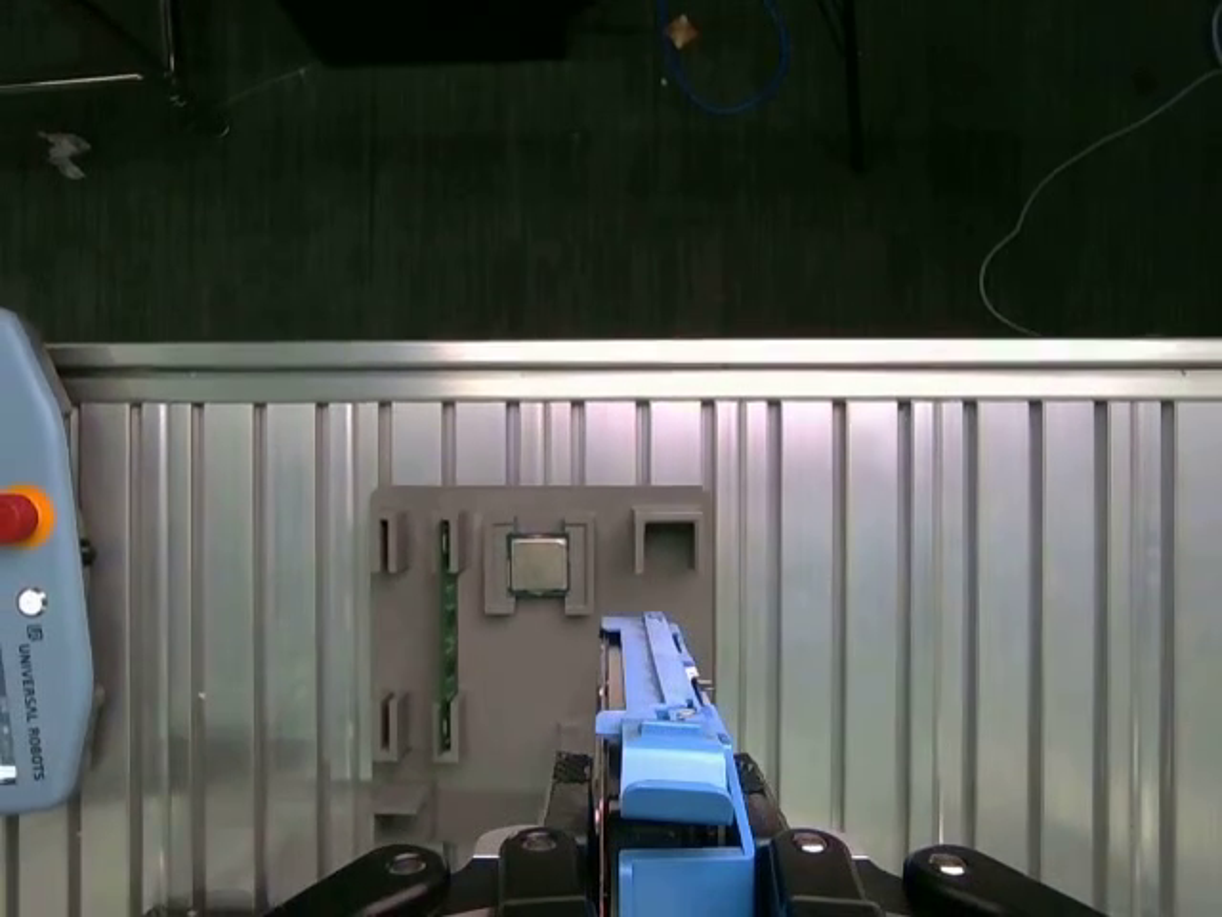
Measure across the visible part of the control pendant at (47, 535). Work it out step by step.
Real span ≈ 26.2 cm
Edge pixels: (47, 358), (47, 809)
Span in pixels = 809 - 358 = 451 px
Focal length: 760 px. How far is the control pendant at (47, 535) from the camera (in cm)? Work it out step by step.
Depth = focal length · real span / span in pixels = 760 · 26.2 / 451 = 44.2 cm
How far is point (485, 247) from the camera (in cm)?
127.5
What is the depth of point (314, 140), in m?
1.281
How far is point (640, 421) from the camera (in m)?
0.463
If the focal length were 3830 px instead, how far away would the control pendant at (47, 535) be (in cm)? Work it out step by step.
Depth = focal length · real span / span in pixels = 3830 · 26.2 / 451 = 222.5 cm
